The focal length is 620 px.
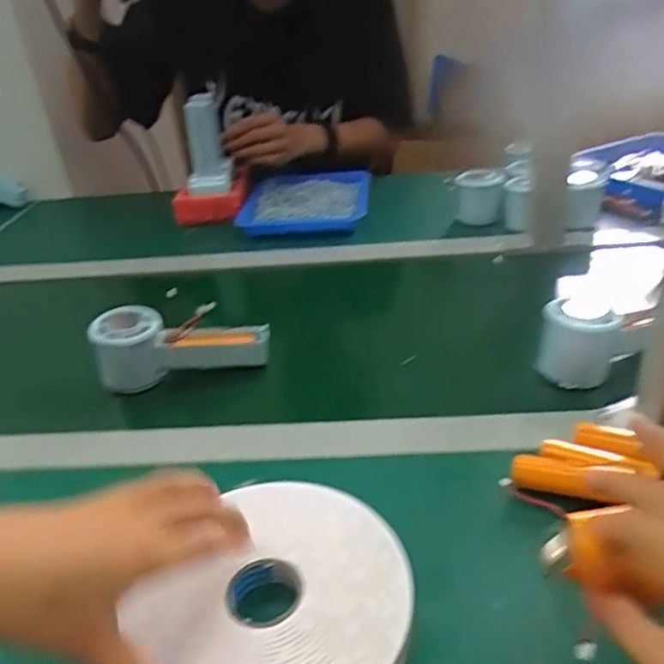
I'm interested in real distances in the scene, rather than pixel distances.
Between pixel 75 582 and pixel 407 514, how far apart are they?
0.215 metres

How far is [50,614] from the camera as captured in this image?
26.0 cm

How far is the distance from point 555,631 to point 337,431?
0.702 feet

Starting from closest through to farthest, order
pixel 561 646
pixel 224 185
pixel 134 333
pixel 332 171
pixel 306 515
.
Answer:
pixel 561 646 < pixel 306 515 < pixel 134 333 < pixel 224 185 < pixel 332 171

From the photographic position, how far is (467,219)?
82.5 centimetres

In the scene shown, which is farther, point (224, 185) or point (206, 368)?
point (224, 185)

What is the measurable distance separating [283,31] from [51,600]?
989 millimetres

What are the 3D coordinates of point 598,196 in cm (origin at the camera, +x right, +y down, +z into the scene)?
(32.3, -16.5, 75.1)

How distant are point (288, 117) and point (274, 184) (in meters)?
0.173

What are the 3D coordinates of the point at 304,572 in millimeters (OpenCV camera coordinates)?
(-16, 137, 352)

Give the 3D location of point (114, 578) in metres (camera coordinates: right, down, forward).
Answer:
(-0.096, 0.109, 0.274)

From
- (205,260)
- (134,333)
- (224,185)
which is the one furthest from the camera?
(224,185)

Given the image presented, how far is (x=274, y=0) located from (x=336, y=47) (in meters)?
0.157

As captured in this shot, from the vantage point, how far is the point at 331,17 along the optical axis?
1.028 metres

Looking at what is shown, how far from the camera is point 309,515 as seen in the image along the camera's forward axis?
38.3 cm

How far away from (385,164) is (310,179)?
349 mm

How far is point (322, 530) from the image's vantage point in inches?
14.68

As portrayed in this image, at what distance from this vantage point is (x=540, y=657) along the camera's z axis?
0.319 meters

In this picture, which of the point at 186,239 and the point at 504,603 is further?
the point at 186,239

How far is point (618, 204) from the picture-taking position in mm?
775

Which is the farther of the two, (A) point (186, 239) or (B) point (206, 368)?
(A) point (186, 239)

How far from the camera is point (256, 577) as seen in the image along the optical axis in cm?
36.4

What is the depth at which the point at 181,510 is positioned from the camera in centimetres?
31.7
